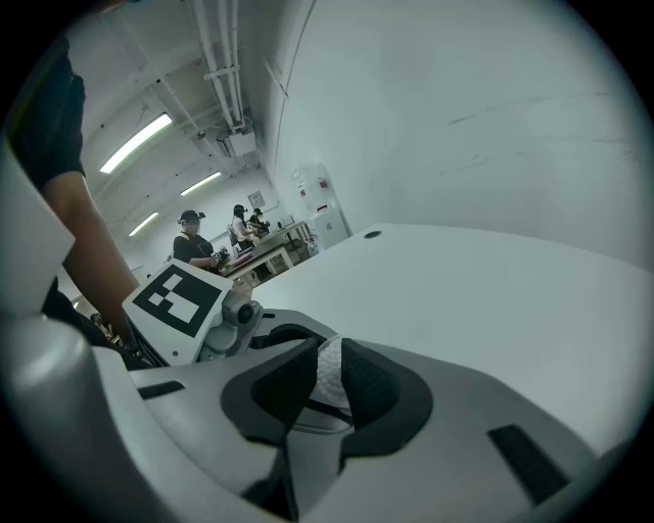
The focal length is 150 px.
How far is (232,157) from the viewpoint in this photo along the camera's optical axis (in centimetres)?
330.6

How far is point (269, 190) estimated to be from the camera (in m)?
5.00

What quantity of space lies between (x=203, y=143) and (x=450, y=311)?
15.071ft

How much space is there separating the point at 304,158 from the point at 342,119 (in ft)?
3.17

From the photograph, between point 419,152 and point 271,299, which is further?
point 419,152

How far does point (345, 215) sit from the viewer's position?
1.43m

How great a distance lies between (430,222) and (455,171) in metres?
0.27

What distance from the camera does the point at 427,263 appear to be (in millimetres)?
306

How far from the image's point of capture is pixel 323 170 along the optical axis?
1346mm

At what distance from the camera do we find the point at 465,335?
0.492ft

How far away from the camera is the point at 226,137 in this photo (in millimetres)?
2233

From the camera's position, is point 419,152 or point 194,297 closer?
point 194,297

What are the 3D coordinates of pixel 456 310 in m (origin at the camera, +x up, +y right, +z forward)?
(-0.073, 0.190, 0.187)

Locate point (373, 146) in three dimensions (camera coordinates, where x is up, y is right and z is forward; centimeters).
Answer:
(62.2, 24.1, 70.8)

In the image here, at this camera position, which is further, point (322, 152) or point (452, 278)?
point (322, 152)

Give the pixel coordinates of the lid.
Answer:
(329, 376)

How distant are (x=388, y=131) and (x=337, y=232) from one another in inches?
39.98

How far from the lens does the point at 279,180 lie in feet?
11.18
